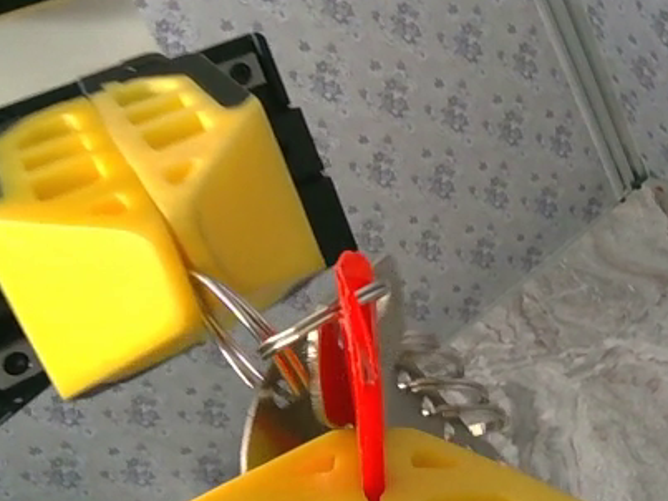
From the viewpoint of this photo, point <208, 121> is 11.0 centimetres away.
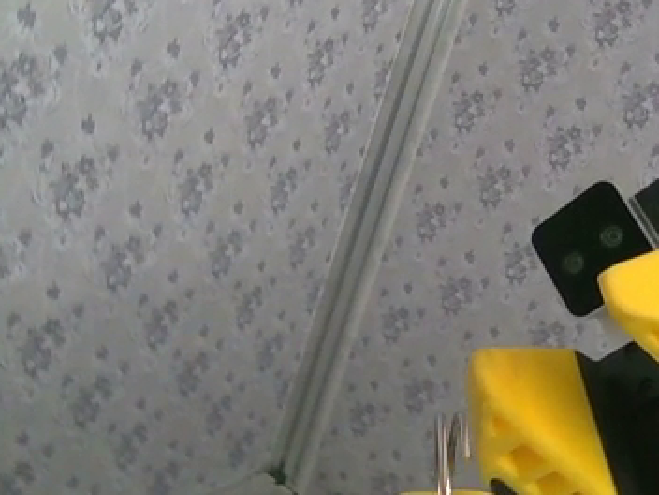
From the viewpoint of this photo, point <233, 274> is 73.9 centimetres away.
